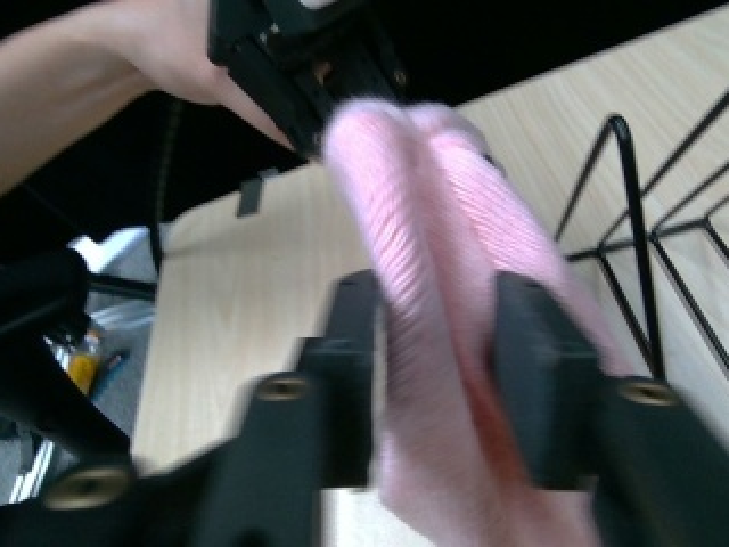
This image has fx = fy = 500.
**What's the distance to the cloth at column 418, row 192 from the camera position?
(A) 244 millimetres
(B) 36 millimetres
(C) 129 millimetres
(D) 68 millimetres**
C

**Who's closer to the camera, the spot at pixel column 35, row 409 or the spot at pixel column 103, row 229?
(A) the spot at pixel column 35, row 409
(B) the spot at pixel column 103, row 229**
A

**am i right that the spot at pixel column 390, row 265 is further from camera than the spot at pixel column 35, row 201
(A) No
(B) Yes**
A

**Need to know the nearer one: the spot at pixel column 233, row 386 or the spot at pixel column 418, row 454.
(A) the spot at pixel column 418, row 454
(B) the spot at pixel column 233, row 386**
A

